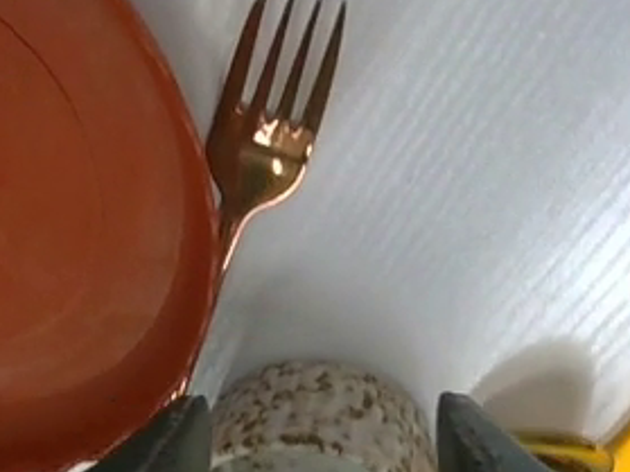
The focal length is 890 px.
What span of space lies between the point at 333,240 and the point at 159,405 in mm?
64

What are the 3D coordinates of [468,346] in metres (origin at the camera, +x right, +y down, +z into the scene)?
(0.039, 0.029, 0.225)

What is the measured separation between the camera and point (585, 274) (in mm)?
212

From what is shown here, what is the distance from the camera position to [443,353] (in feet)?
0.75

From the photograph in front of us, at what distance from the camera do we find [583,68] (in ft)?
0.63

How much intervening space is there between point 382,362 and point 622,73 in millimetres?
93

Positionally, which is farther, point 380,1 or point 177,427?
point 380,1

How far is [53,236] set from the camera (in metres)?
0.23

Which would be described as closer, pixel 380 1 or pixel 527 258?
pixel 380 1

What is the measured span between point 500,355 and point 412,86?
74 millimetres

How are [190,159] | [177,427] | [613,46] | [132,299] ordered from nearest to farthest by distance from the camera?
[177,427] < [613,46] < [190,159] < [132,299]

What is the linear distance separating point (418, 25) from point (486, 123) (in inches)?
1.04

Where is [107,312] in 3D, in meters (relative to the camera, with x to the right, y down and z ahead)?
(-0.055, 0.021, 0.233)

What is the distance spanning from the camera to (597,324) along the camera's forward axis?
217 millimetres

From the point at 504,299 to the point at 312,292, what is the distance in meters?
0.05

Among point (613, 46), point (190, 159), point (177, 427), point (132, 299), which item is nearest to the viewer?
point (177, 427)

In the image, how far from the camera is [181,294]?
0.22 m

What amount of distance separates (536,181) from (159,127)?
0.289ft

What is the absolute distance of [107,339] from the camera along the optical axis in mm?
236

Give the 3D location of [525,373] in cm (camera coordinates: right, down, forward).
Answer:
(5.4, 3.6, 22.7)

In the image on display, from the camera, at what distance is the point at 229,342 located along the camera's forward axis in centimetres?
23.5

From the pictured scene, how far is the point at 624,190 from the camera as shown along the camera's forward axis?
0.20m
